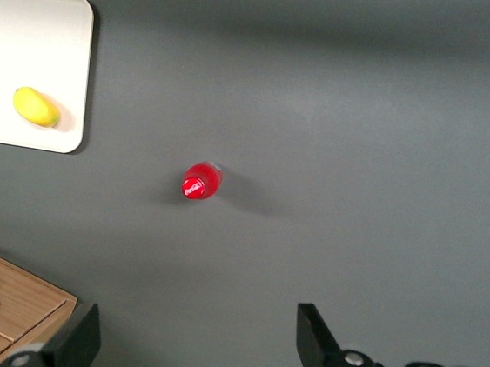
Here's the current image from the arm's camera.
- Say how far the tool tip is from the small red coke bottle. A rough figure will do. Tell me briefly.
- 29 cm in a straight line.
